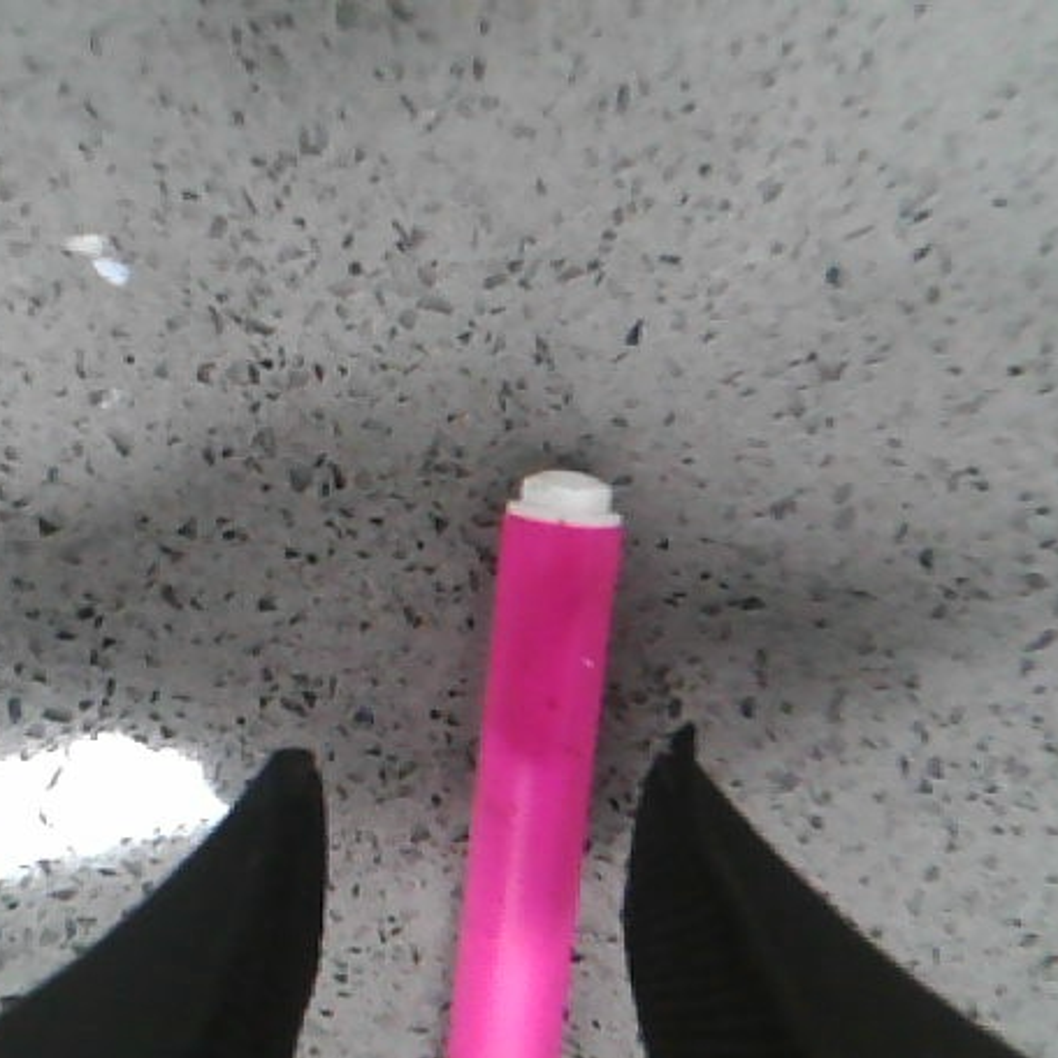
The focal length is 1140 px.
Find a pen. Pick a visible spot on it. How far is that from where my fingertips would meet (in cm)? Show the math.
Where the fingertips would meet: pixel (484, 836), depth: about 11.6 cm
Pen: pixel (541, 787), depth: about 15.1 cm
Ahead = object depth - fingertip depth = 15.1 - 11.6 = 3.5 cm
Right of the fingertips: about 0.7 cm
Down from the fingertips: about 0.4 cm
Straight-line distance = sqrt(ahead^2 + right^2 + down^2) = sqrt(3.5^2 + 0.7^2 + 0.4^2) = 3.6 cm
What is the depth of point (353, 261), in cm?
15.4
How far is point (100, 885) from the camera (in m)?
0.16
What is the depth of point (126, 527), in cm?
15.4
